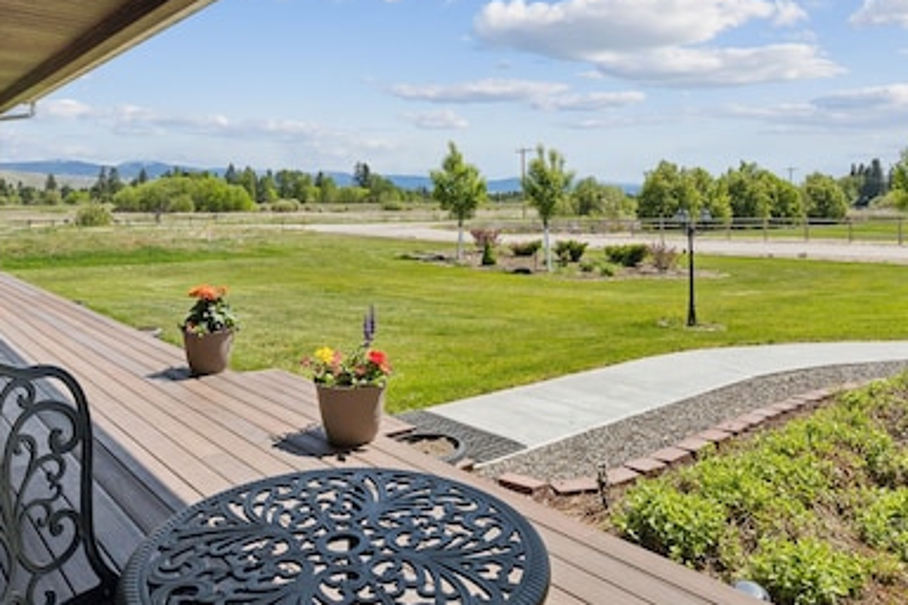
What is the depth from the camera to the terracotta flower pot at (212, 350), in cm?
448.0
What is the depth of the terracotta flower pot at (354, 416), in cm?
318.2
